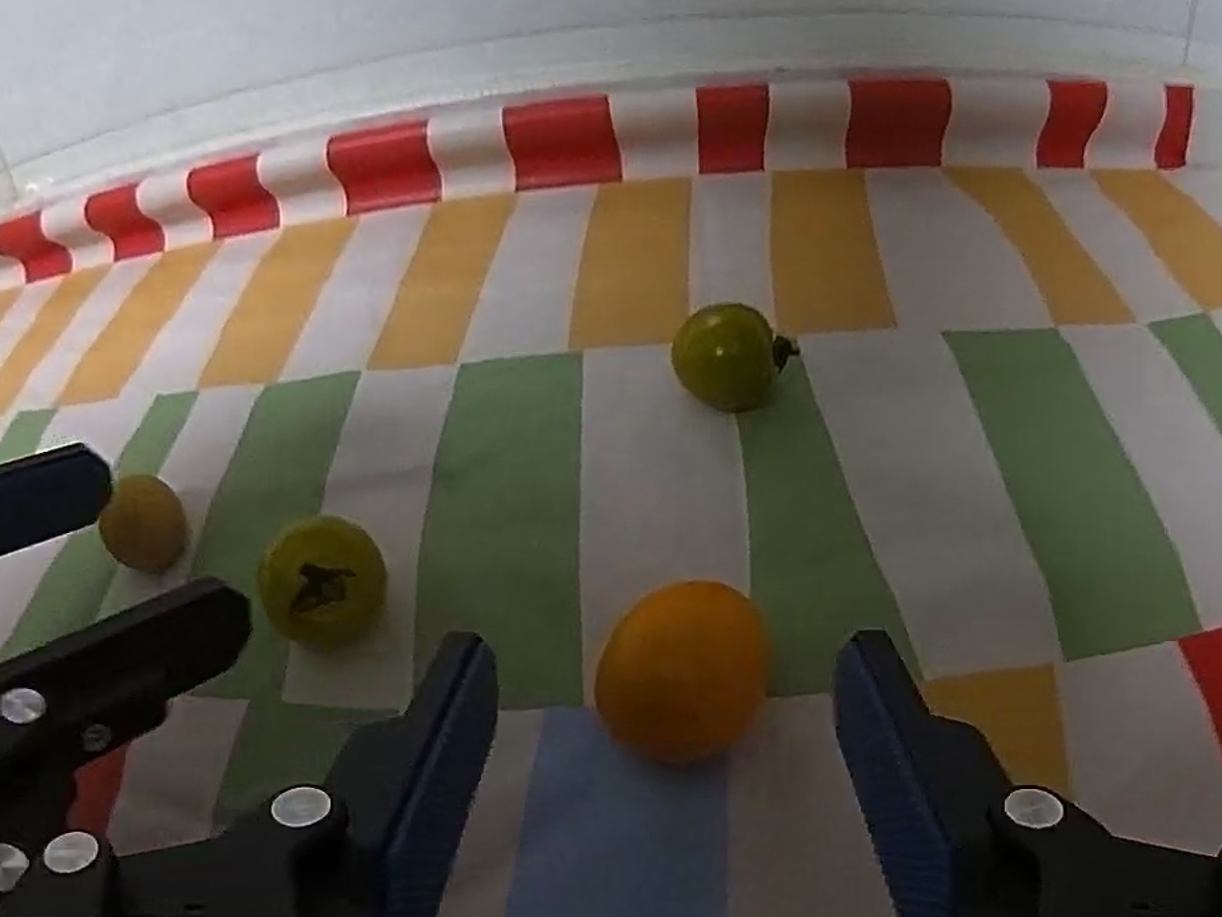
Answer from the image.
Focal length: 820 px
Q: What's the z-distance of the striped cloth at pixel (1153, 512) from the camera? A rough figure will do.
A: I'd estimate 18 cm.
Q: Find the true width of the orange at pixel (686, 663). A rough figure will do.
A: I'd put it at 3 cm.
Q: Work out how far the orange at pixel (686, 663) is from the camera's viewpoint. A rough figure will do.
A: The orange at pixel (686, 663) sits about 14 cm away.
